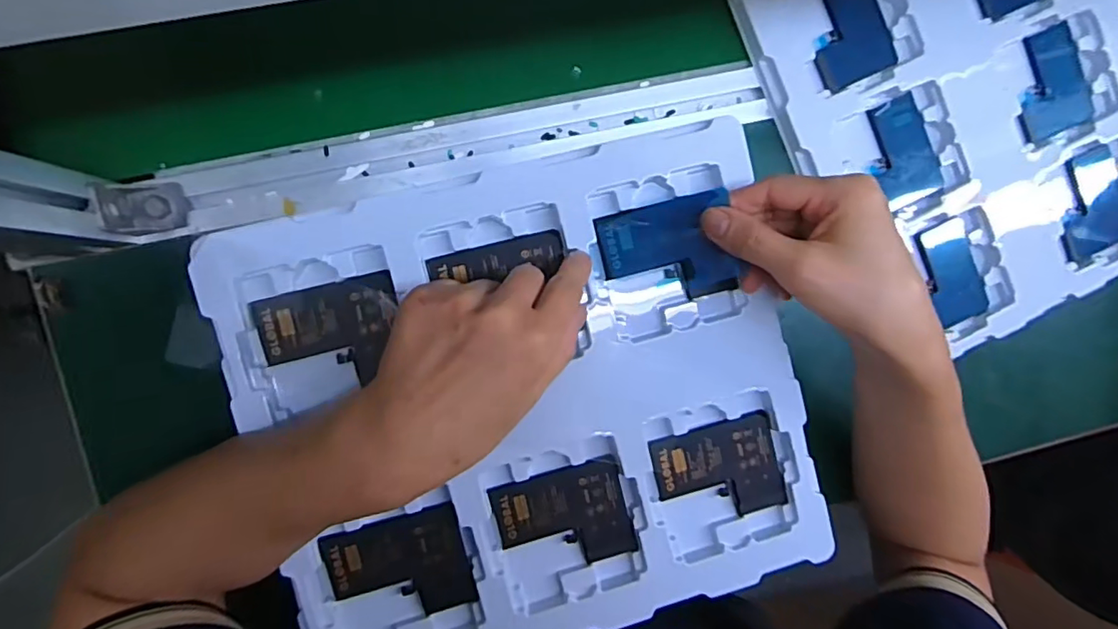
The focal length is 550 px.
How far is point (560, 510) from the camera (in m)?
0.329
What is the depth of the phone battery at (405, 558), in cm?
32.1
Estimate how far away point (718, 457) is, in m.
0.338
